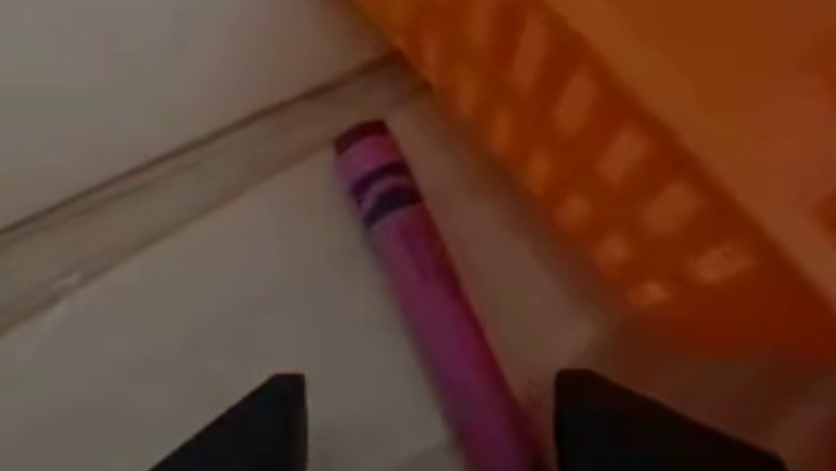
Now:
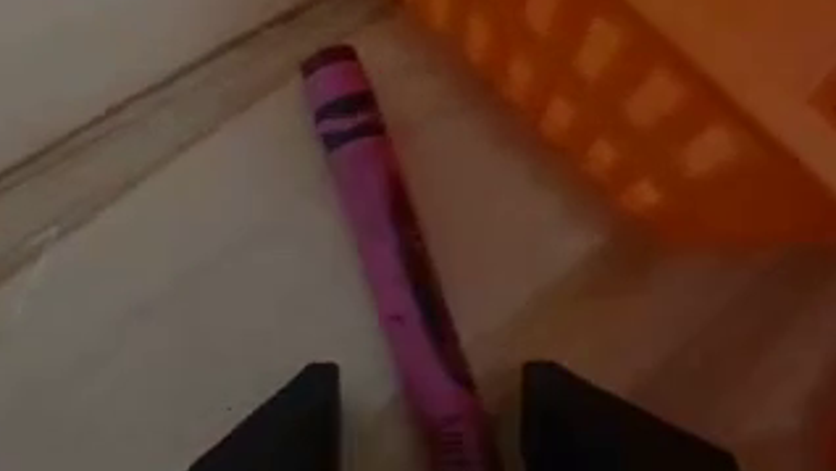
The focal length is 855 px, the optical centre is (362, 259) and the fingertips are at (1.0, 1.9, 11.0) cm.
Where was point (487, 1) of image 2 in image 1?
[514, 99]
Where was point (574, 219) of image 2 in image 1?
[586, 308]
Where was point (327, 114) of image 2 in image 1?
[365, 186]
